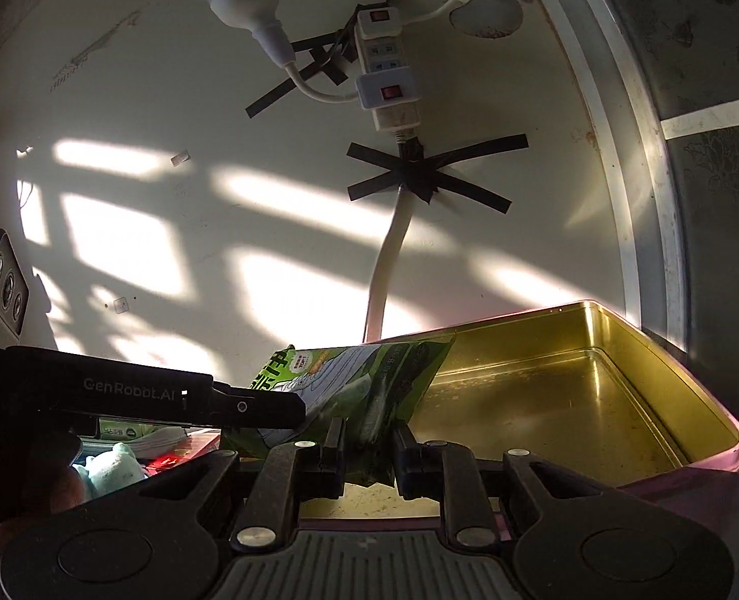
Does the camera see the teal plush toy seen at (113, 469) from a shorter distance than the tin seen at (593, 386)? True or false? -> true
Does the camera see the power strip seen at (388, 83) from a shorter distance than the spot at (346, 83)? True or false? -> true
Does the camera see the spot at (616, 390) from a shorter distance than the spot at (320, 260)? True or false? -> true
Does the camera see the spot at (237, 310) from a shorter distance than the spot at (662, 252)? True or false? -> false
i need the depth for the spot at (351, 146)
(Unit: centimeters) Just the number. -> 44.4
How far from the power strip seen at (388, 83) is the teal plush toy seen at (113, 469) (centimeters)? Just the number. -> 48.4
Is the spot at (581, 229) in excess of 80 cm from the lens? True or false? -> false
